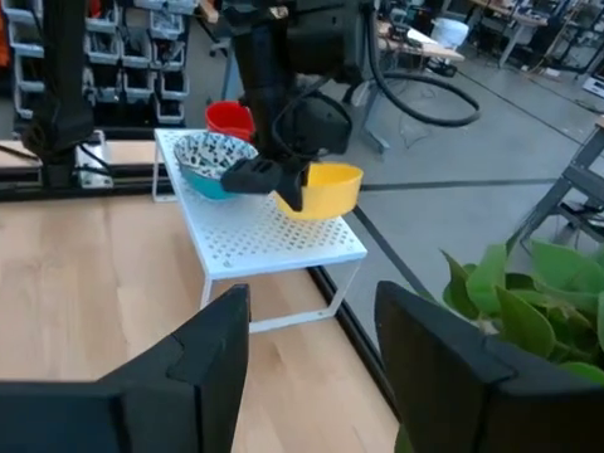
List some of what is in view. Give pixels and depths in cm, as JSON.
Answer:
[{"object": "white perforated shelf", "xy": [268, 239], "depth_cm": 51.2}, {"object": "speckled bowl", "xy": [214, 160], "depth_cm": 57.7}, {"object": "red bowl", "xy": [230, 120], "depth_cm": 67.4}, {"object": "yellow mini bowl", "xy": [325, 189], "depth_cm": 48.8}]

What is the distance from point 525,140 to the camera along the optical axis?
4.194 m

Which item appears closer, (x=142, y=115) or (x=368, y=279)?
(x=368, y=279)

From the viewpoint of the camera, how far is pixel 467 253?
7.950 ft

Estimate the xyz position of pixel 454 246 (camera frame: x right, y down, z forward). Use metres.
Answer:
(0.885, 0.115, 2.446)

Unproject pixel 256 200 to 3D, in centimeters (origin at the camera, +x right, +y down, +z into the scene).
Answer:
(-6.5, -3.6, 56.8)

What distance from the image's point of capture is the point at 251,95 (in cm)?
39.5

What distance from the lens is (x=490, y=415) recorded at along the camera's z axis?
0.060 metres

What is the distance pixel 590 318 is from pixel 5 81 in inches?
114.74

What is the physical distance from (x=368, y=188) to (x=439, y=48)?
1.071 m

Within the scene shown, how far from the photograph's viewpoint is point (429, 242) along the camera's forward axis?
241.2 cm

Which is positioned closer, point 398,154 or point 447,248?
point 447,248

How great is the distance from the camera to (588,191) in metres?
2.351

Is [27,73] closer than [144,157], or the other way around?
[144,157]

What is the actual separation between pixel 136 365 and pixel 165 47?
240.6cm

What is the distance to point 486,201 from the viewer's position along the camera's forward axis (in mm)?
2995

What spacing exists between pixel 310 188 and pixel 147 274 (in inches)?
11.21

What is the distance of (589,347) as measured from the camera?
15.7 cm
